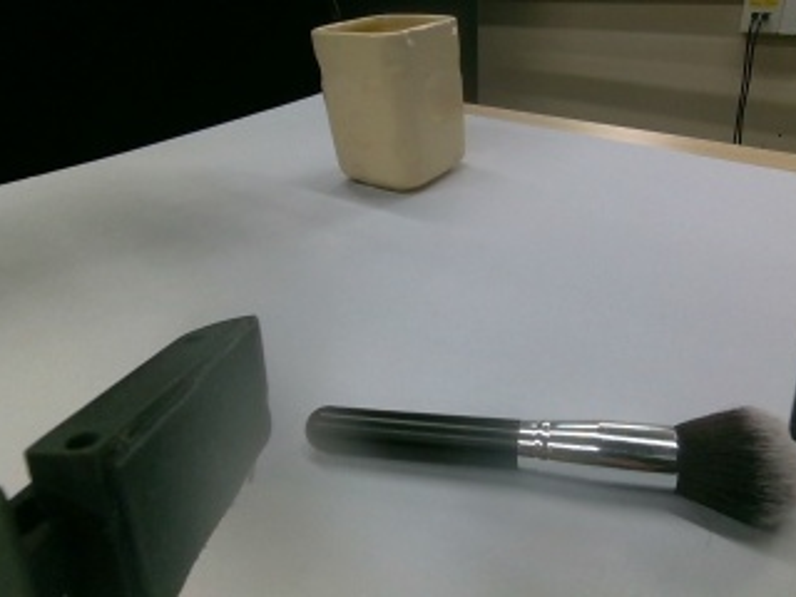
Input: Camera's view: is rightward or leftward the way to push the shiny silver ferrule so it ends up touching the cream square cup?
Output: leftward
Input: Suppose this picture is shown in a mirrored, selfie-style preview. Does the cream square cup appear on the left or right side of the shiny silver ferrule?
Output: right
